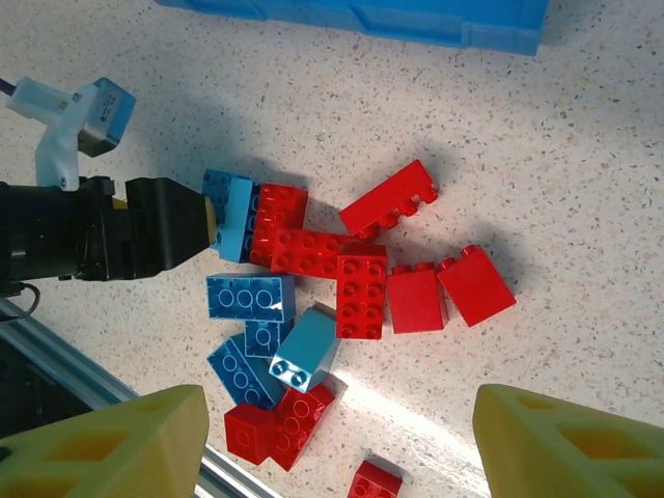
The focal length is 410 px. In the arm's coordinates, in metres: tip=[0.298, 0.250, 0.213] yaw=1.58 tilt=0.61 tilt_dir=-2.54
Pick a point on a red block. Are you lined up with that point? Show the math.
Red block: pixel (480, 295)
Going straight down, the gripper lands at: (438, 316)
Gap right in the picture ≈ 0.025 m
Gap up in the picture ≈ 0.014 m
Picture right, in the arm's axes = (cos(yaw), sin(yaw)) = (cos(1.58), sin(1.58)) = (-0.009, 1.000)
Picture up, in the arm's axes = (-sin(yaw), cos(yaw)) = (-1.000, -0.009)
Move = gap right × picture right + gap up × picture up = 0.025 × (-0.009, 1.000) + 0.014 × (-1.000, -0.009) = (-0.014, 0.025) m
Goal = tip + move = (0.298, 0.250) + (-0.014, 0.025) = (0.284, 0.275) m
Length of the move = √((-0.014)² + 0.025²) = 0.029 m
Lined up (within 0.02 m)? 0.029 ≥ 0.02, so no
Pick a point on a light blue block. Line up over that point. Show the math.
Light blue block: pixel (303, 360)
Going straight down, the gripper lands at: (438, 316)
Gap right in the picture ≈ -0.092 m
Gap up in the picture ≈ -0.033 m
Picture right, in the arm's axes = (cos(yaw), sin(yaw)) = (cos(1.58), sin(1.58)) = (-0.009, 1.000)
Picture up, in the arm's axes = (-sin(yaw), cos(yaw)) = (-1.000, -0.009)
Move = gap right × picture right + gap up × picture up = -0.092 × (-0.009, 1.000) + (-0.033) × (-1.000, -0.009) = (0.034, -0.092) m
Goal = tip + move = (0.298, 0.250) + (0.034, -0.092) = (0.332, 0.158) m
Length of the move = √(0.034² + (-0.092)²) = 0.098 m
Lined up before the move (within 0.02 m)? 0.098 ≥ 0.02, so no
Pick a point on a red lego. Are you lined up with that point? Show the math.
Red lego: pixel (360, 261)
Going straight down, the gripper lands at: (438, 316)
Gap right in the picture ≈ -0.047 m
Gap up in the picture ≈ 0.035 m
Picture right, in the arm's axes = (cos(yaw), sin(yaw)) = (cos(1.58), sin(1.58)) = (-0.009, 1.000)
Picture up, in the arm's axes = (-sin(yaw), cos(yaw)) = (-1.000, -0.009)
Move = gap right × picture right + gap up × picture up = -0.047 × (-0.009, 1.000) + 0.035 × (-1.000, -0.009) = (-0.035, -0.047) m
Goal = tip + move = (0.298, 0.250) + (-0.035, -0.047) = (0.263, 0.203) m
Length of the move = √((-0.035)² + (-0.047)²) = 0.059 m
Lined up (within 0.02 m)? 0.059 ≥ 0.02, so no
